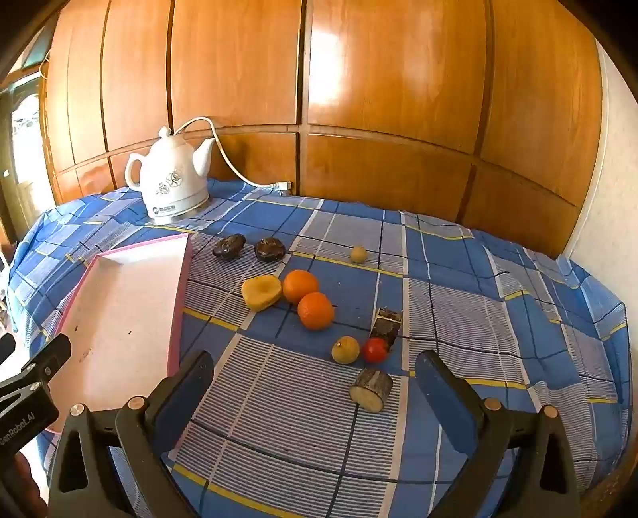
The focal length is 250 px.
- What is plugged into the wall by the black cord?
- The kettle, but its cord is white.
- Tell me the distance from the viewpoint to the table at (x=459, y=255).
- 37.7 cm
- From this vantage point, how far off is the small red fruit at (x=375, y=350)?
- 21.4 cm
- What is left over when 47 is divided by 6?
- The remainder is 5.
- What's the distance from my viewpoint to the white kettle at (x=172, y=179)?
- 37.8 cm
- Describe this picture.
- Two black gripper jaws reach over a blue checked cloth holding a white kettle, a pink-edged tray and an assortment of fruit and other small objects, with a curved wooden panel behind.
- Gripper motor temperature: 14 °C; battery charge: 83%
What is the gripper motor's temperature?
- The gripper motor is at 14 °C.
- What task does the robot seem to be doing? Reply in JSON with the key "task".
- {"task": "picking up or sorting items on a cloth-covered surface"}
